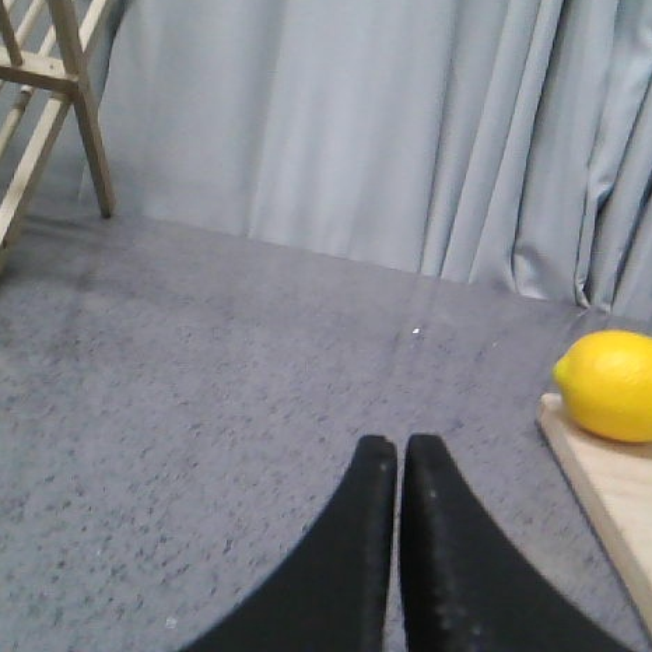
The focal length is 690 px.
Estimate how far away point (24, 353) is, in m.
0.405
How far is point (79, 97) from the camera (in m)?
0.542
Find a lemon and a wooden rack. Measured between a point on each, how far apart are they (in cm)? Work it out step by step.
Lemon: at (631, 385), depth: about 39.2 cm
Wooden rack: at (17, 107), depth: about 54.2 cm
Offset across the image: about 47.2 cm
Depth offset = 54.2 - 39.2 = 15.0 cm
Distance = sqrt(offset across the image^2 + depth offset^2) = sqrt(47.2^2 + 15.0^2) = 49.5 cm
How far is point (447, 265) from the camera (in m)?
0.792
